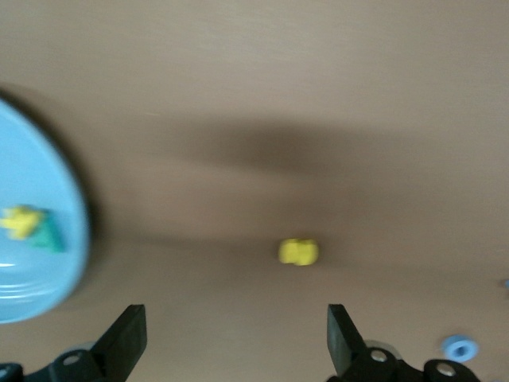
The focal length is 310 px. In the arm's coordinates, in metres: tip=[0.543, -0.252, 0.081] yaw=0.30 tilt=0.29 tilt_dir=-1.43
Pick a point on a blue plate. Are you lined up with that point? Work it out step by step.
Blue plate: pixel (37, 276)
Going straight down, the gripper lands at: (248, 232)
Gap right in the picture ≈ -0.174 m
Gap up in the picture ≈ -0.034 m
Picture right, in the arm's axes = (cos(yaw), sin(yaw)) = (cos(0.30), sin(0.30)) = (0.955, 0.296)
Picture up, in the arm's axes = (-sin(yaw), cos(yaw)) = (-0.296, 0.955)
Move = gap right · picture right + gap up · picture up = -0.174 · (0.955, 0.296) + (-0.034) · (-0.296, 0.955) = (-0.156, -0.084) m
New position = tip + move = (0.543, -0.252) + (-0.156, -0.084) = (0.387, -0.336) m
Length of the move = √((-0.156)² + (-0.084)²) = 0.177 m
Lined up (within 0.02 m)? 0.177 ≥ 0.02, so no
